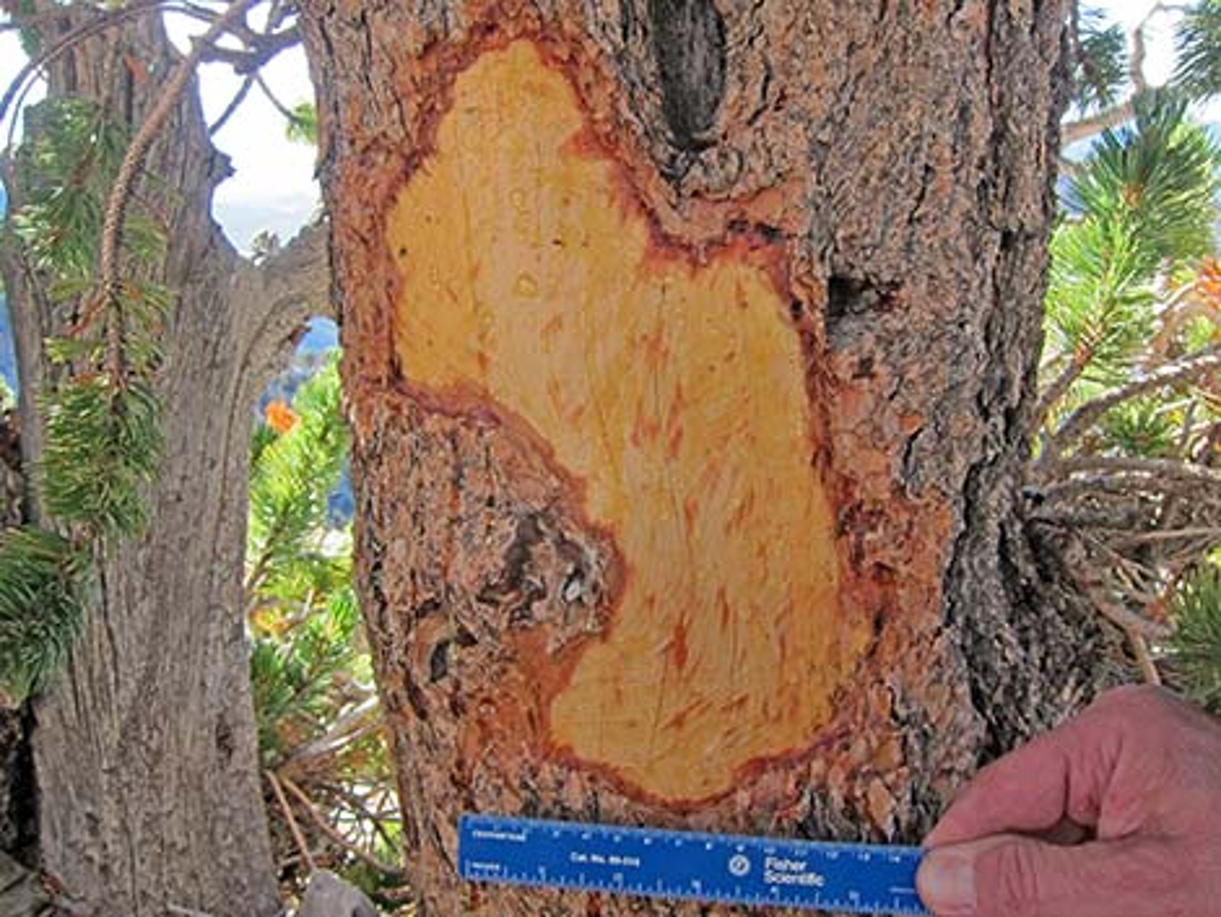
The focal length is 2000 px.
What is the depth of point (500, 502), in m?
0.653
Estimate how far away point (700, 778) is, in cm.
66.4
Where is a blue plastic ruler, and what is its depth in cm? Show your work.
Pixel: (687, 863)
Endpoints: (458, 848), (910, 884)
Span in pixels = √((910 - 458)² + (884 - 848)²) = 453 px
Real span ≈ 15.1 cm
Distance = focal length · real span / span in pixels = 2000 · 15.1 / 453 = 66.7 cm
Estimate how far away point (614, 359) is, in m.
0.640
